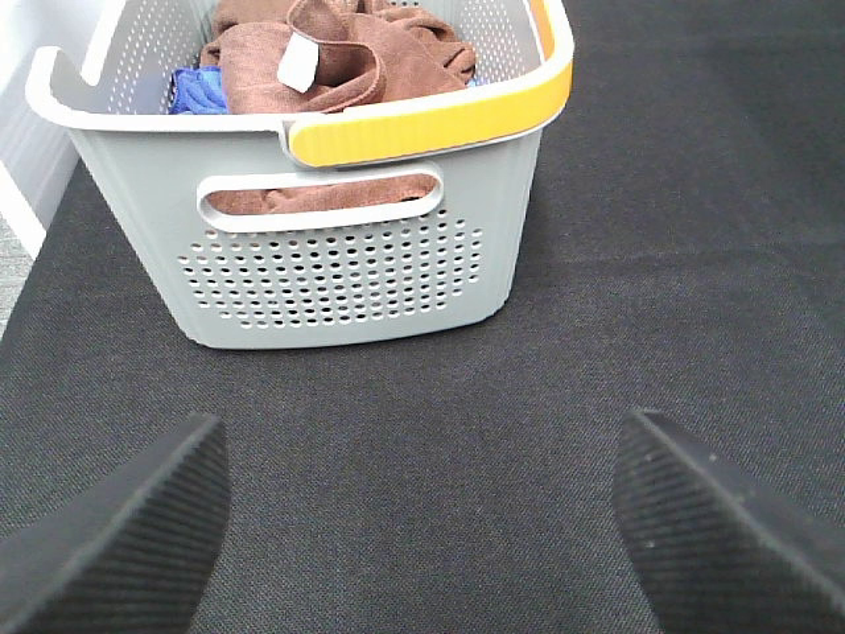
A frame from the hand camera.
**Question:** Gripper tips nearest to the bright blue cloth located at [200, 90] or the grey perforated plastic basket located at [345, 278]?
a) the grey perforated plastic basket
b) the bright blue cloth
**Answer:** a

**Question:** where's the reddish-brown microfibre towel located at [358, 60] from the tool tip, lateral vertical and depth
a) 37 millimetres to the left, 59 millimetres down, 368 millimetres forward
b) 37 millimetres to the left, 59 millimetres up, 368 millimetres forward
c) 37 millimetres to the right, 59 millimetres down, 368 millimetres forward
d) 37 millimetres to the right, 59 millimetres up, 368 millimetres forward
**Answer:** b

